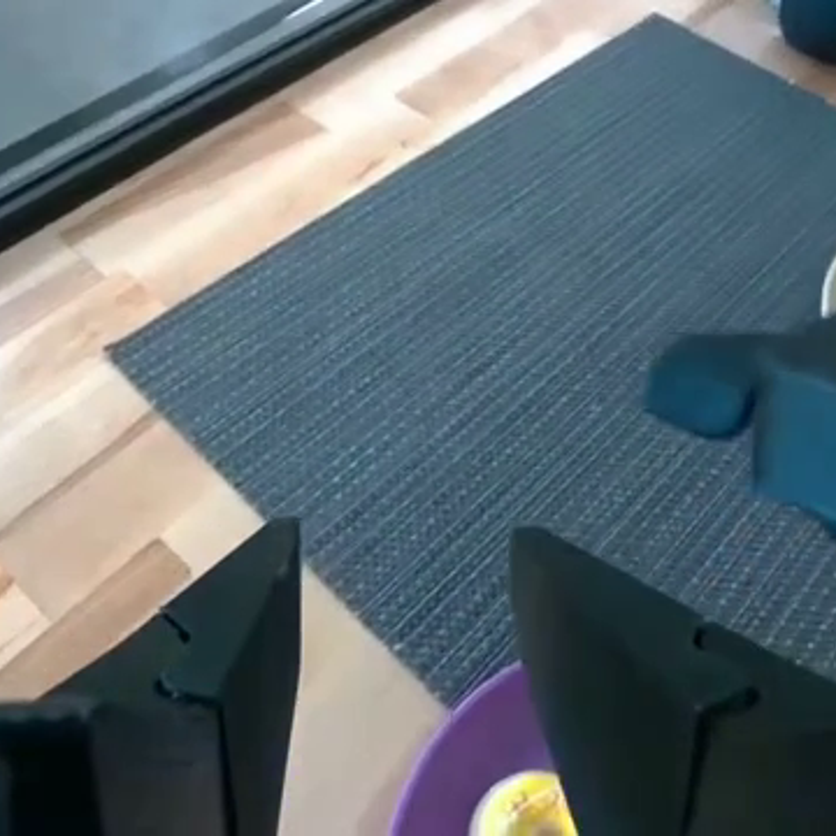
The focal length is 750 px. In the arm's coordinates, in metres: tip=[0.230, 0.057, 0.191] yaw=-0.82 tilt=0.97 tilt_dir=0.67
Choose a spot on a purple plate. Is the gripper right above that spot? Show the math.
Purple plate: at (488, 746)
Going straight down, the gripper lands at: (312, 794)
Gap right in the picture ≈ 0.065 m
Gap up in the picture ≈ 0.016 m
Picture right, in the arm's axes = (cos(yaw), sin(yaw)) = (cos(-0.82), sin(-0.82)) = (0.682, -0.731)
Picture up, in the arm's axes = (-sin(yaw), cos(yaw)) = (0.731, 0.682)
Move = gap right × picture right + gap up × picture up = 0.065 × (0.682, -0.731) + 0.016 × (0.731, 0.682) = (0.056, -0.037) m
Goal = tip + move = (0.230, 0.057) + (0.056, -0.037) = (0.286, 0.020) m
Distance to move = √(0.056² + (-0.037)²) = 0.067 m
Lined up (within 0.02 m)? 0.067 ≥ 0.02, so no
